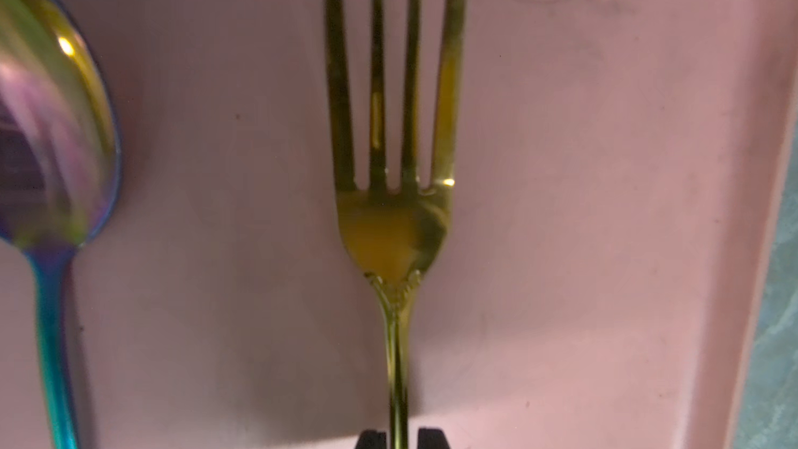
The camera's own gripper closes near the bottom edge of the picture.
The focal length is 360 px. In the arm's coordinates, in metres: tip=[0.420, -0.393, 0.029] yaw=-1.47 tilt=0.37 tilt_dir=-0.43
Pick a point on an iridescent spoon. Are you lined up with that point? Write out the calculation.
Iridescent spoon: at (2, 111)
Where the gripper would land: (396, 422)
Error right in the picture ≈ -0.077 m
Error up in the picture ≈ 0.076 m
Picture right, in the arm's axes = (cos(yaw), sin(yaw)) = (cos(-1.47), sin(-1.47)) = (0.101, -0.995)
Picture up, in the arm's axes = (-sin(yaw), cos(yaw)) = (0.995, 0.101)
Move = error right * picture right + error up * picture up = -0.077 * (0.101, -0.995) + 0.076 * (0.995, 0.101) = (0.068, 0.084) m
New position = tip + move = (0.420, -0.393) + (0.068, 0.084) = (0.488, -0.309) m
Length of the move = sqrt(0.068^2 + 0.084^2) = 0.108 m
Lined up (within 0.02 m)? 0.108 >= 0.02, so no
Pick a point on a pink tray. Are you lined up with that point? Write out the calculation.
Pink tray: at (638, 35)
Where the gripper would land: (396, 422)
Error right in the picture ≈ 0.065 m
Error up in the picture ≈ 0.101 m
Picture right, in the arm's axes = (cos(yaw), sin(yaw)) = (cos(-1.47), sin(-1.47)) = (0.101, -0.995)
Picture up, in the arm's axes = (-sin(yaw), cos(yaw)) = (0.995, 0.101)
Move = error right * picture right + error up * picture up = 0.065 * (0.101, -0.995) + 0.101 * (0.995, 0.101) = (0.107, -0.054) m
New position = tip + move = (0.420, -0.393) + (0.107, -0.054) = (0.527, -0.447) m
Length of the move = sqrt(0.107^2 + (-0.054)^2) = 0.120 m
Lined up (within 0.02 m)? 0.120 >= 0.02, so no
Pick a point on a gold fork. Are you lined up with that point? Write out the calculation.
Gold fork: at (395, 225)
Where the gripper would land: (396, 422)
Error right in the picture ≈ -0.002 m
Error up in the picture ≈ 0.054 m
Picture right, in the arm's axes = (cos(yaw), sin(yaw)) = (cos(-1.47), sin(-1.47)) = (0.101, -0.995)
Picture up, in the arm's axes = (-sin(yaw), cos(yaw)) = (0.995, 0.101)
Move = error right * picture right + error up * picture up = -0.002 * (0.101, -0.995) + 0.054 * (0.995, 0.101) = (0.054, 0.007) m
New position = tip + move = (0.420, -0.393) + (0.054, 0.007) = (0.474, -0.386) m
Length of the move = sqrt(0.054^2 + 0.007^2) = 0.054 m
Lined up (within 0.02 m)? 0.054 >= 0.02, so no
